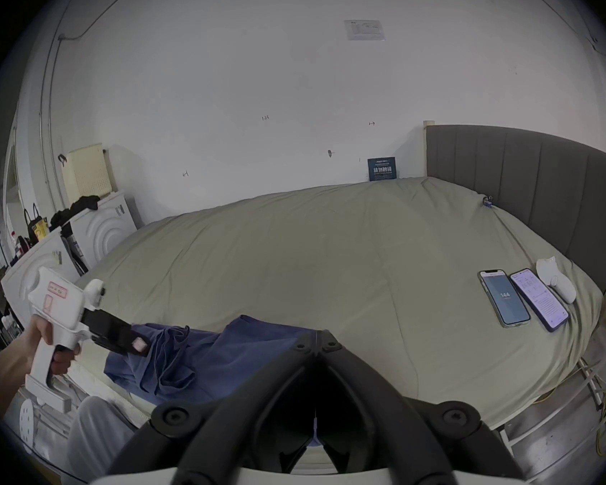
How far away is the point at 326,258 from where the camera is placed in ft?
1.56

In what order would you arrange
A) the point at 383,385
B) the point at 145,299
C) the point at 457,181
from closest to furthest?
the point at 383,385 < the point at 145,299 < the point at 457,181

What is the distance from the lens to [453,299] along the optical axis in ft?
0.95

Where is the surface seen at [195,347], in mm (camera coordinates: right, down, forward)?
(-174, 166, 272)

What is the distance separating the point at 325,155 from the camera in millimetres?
1143

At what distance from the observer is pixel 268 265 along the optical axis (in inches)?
19.46

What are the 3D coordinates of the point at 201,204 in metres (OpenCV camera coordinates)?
(-0.729, -0.269, 1.338)

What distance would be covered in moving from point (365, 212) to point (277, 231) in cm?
30.4

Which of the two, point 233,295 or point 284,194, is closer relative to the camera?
point 233,295

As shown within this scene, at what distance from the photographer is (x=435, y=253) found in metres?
0.40

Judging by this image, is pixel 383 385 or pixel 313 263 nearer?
pixel 383 385

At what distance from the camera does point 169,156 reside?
1.18 m

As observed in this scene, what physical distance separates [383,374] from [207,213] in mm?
1150

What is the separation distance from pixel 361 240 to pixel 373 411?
490 millimetres

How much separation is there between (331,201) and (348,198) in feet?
0.25

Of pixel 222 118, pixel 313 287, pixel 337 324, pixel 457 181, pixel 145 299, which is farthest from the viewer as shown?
pixel 222 118

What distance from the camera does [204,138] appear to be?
1.12 m

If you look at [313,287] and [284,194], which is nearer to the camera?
[313,287]

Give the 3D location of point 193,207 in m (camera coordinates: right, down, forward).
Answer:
(-0.802, -0.260, 1.349)

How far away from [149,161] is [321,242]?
4.947 ft

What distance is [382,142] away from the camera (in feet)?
3.51

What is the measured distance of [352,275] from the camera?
0.41 m

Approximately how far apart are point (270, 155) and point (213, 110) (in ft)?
1.61
